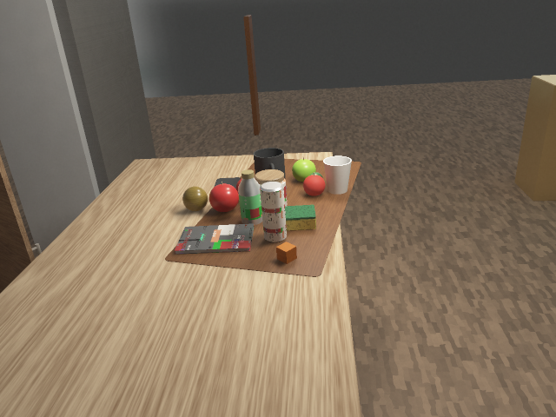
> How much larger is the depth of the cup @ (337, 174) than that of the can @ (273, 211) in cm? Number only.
22.7
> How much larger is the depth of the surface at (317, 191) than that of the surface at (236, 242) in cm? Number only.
20.1
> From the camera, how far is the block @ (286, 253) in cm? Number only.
98.3
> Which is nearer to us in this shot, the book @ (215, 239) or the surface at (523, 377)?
book @ (215, 239)
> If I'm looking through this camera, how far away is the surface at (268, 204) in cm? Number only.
103.6
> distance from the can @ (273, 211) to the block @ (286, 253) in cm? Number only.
10.8
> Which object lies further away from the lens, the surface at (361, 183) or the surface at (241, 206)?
surface at (361, 183)
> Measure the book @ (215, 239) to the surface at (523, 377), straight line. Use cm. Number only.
106.7
